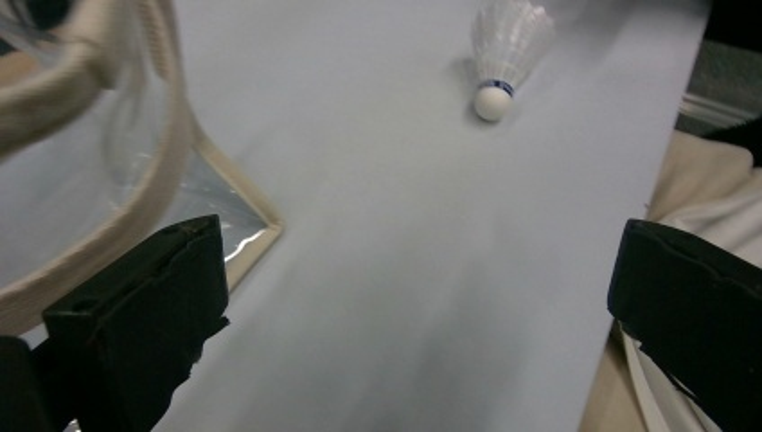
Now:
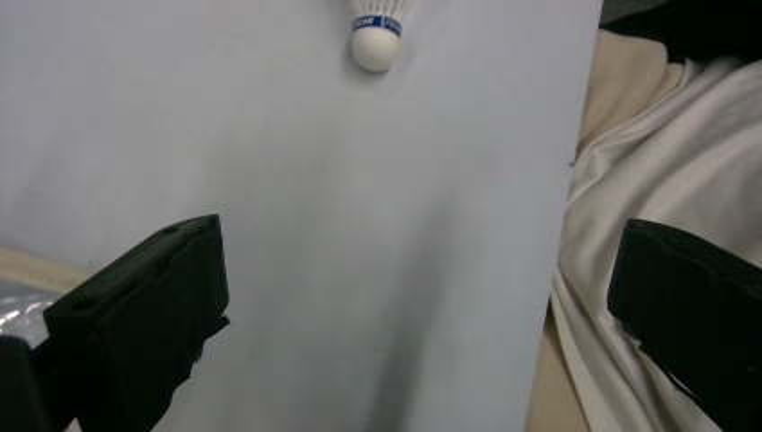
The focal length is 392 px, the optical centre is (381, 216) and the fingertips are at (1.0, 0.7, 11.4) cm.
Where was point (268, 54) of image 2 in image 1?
[412, 100]
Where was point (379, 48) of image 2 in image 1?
[495, 102]
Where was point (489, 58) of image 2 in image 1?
[581, 123]
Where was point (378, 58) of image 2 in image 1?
[493, 110]
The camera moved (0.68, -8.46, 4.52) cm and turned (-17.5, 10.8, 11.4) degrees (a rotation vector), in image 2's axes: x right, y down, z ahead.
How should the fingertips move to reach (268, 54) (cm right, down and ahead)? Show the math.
Match in image 1: (412, 100)
Lens distortion: small
Without the rotation = (412, 100) rotated by (17.5, -10.8, -11.4) degrees = (296, -46)
Disparity in y = -46 - 54 = -100 px
Pixels from centre = -46 - 216 = -262 px
Depth = (focal length · move down - pixels from centre · move ahead) / disparity = (392 · (-8.46) - (-262) · 4.52) / (-100) = (-3316.32 - (-1184.24)) / (-100) = -2132.08 / (-100) = 21.3 cm
Right of the camera = (x - centre x) · depth / focal length = (268 - 381) · 21.3 / 392 = -6.1 cm
Down from the camera = (y - centre y) · depth / focal length = (54 - 216) · 21.3 / 392 = -8.8 cm
From the fingertips = (right, down, depth) - fingertips = (-6.1, -8.8, 21.3) - (1.0, 0.7, 11.4) = (-7.1, -9.5, 9.9) cm
Between the fingers? no
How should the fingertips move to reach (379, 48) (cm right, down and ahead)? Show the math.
Match in image 1: (495, 102)
Lens distortion: small
Without the rotation = (495, 102) rotated by (17.5, -10.8, -11.4) degrees = (389, -55)
Disparity in y = -55 - 48 = -103 px
Pixels from centre = -55 - 216 = -271 px
Depth = (focal length · move down - pixels from centre · move ahead) / disparity = (392 · (-8.46) - (-271) · 4.52) / (-103) = (-3316.32 - (-1224.92)) / (-103) = -2091.4 / (-103) = 20.3 cm
Right of the camera = (x - centre x) · depth / focal length = (379 - 381) · 20.3 / 392 = -0.1 cm
Down from the camera = (y - centre y) · depth / focal length = (48 - 216) · 20.3 / 392 = -8.7 cm
From the fingertips = (right, down, depth) - fingertips = (-0.1, -8.7, 20.3) - (1.0, 0.7, 11.4) = (-1.1, -9.4, 8.9) cm
Between the fingers? no
